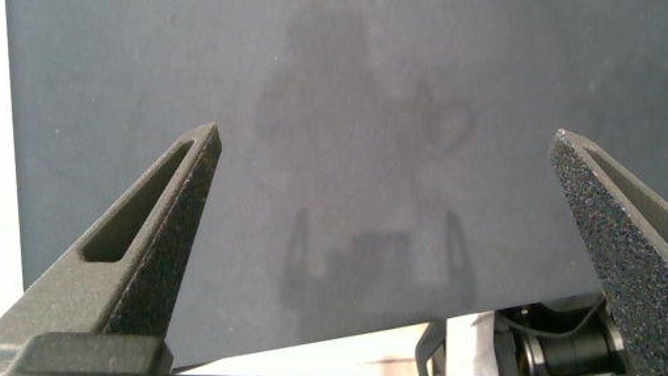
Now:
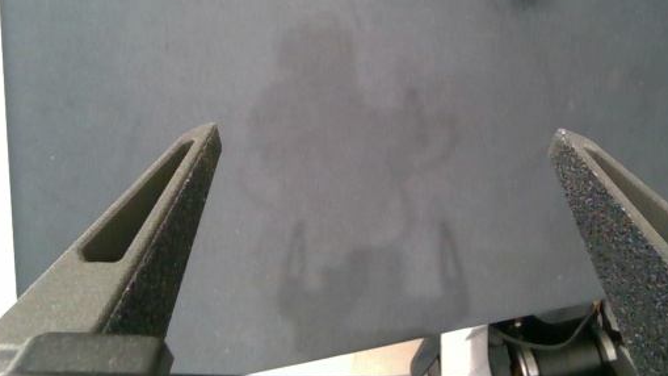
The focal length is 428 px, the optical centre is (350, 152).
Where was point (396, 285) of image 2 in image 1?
[404, 268]
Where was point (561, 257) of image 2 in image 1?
[575, 243]
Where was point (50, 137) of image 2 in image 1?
[55, 110]
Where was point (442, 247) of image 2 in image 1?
[452, 230]
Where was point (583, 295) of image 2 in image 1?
[596, 282]
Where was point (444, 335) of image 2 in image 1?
[450, 321]
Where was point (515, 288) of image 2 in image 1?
[526, 274]
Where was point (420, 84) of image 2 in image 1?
[433, 62]
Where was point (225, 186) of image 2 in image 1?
[230, 163]
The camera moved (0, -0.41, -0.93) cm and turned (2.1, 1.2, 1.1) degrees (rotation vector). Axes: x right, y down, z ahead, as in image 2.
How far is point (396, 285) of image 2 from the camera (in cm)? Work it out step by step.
In image 1: (404, 268)
Lens distortion: small
Without the rotation = (404, 268) rotated by (-2.1, -1.2, -1.1) degrees = (398, 284)
Parallax in x = 398 − 396 = 2 px, too small to triangulate
Depth by eye ≈ 31.1 cm
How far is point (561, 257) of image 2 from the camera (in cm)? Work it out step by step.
In image 1: (575, 243)
Lens distortion: small
Without the rotation = (575, 243) rotated by (-2.1, -1.2, -1.1) degrees = (567, 254)
Parallax in x = 567 − 561 = 6 px, too small to triangulate
Depth by eye ≈ 31.2 cm
